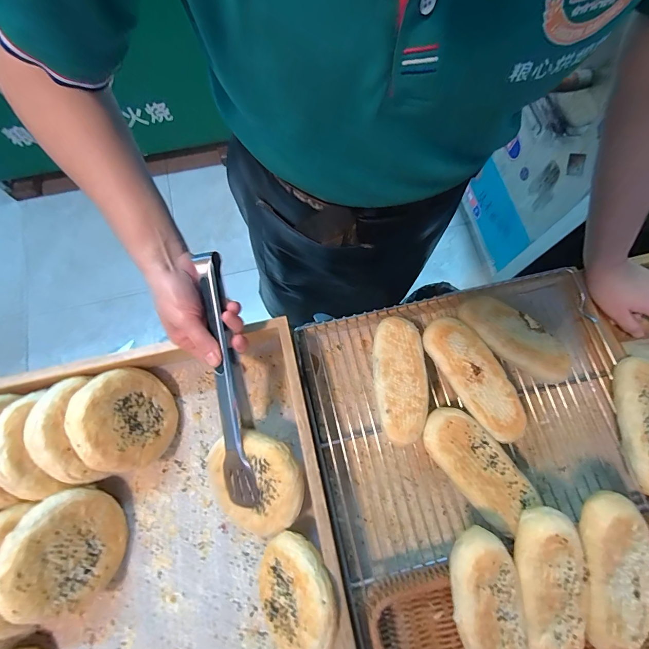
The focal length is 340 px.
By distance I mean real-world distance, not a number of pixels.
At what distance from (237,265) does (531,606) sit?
146.7 cm

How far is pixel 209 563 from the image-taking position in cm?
41.7

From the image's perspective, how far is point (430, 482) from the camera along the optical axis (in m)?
0.449

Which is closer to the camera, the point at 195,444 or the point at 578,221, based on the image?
the point at 195,444

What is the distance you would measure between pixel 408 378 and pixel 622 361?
0.907 ft

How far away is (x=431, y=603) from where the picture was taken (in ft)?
1.195

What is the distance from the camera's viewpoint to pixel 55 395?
38.6cm

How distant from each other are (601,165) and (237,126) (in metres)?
0.405

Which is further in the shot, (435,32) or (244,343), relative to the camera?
(244,343)

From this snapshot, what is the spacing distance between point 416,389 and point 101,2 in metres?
0.414

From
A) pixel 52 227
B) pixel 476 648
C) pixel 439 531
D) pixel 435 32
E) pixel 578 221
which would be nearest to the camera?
pixel 435 32

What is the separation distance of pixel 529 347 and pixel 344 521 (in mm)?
304

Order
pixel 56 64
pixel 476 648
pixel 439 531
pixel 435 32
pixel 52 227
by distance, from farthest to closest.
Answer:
pixel 52 227 > pixel 439 531 > pixel 476 648 > pixel 56 64 > pixel 435 32

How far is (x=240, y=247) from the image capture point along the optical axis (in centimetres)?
155.9

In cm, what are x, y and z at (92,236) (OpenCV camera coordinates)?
(-100.8, -38.4, 149.9)

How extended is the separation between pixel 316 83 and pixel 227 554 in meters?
0.489

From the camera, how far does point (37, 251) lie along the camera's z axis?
4.682ft

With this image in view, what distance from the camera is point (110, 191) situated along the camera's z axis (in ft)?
1.025

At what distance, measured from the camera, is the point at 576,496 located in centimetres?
42.1

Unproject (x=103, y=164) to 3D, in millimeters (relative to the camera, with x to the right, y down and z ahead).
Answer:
(-195, -141, 304)

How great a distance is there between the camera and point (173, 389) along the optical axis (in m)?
0.472

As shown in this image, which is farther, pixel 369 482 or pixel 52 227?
pixel 52 227

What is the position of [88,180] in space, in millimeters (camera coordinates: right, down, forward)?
(-210, -128, 307)
